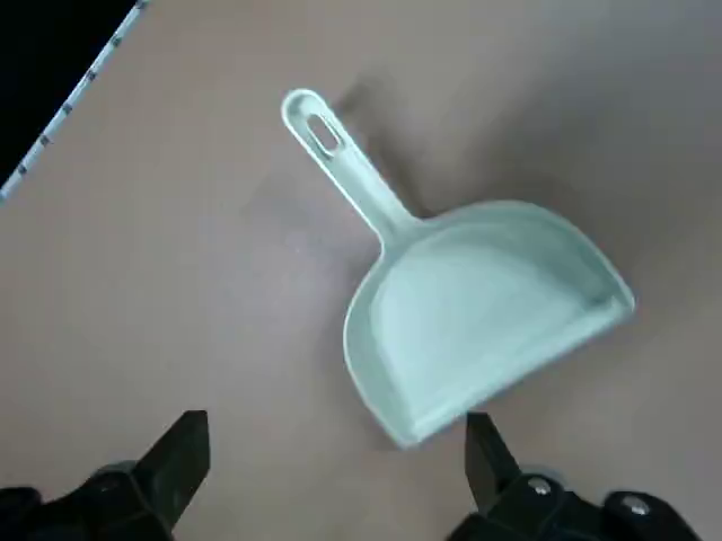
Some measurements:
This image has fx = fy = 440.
**Output the position of the handle minus the position of the fingertips, along camera axes x right, y forward, z up, in cm.**
(-1.2, 17.7, 14.3)

**Please report the offset of the pale dustpan from the fingertips as a signed x, y, z triple in cm along the camera axes x right, y forward, z up.**
(11.1, 22.9, 3.7)

